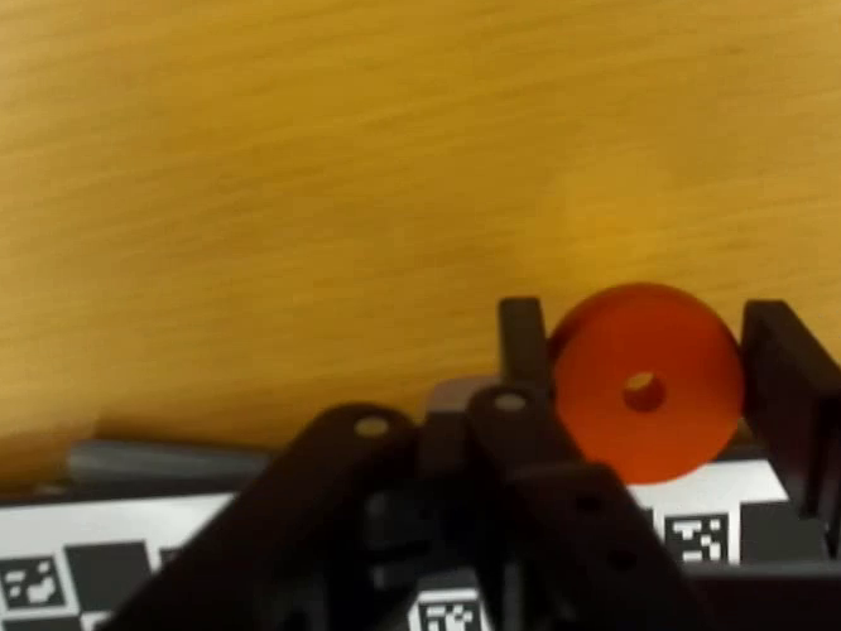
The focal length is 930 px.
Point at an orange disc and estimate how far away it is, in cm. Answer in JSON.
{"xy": [645, 348], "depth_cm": 16.2}
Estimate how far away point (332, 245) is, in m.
0.223
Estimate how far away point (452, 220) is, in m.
0.222
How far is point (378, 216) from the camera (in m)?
0.221
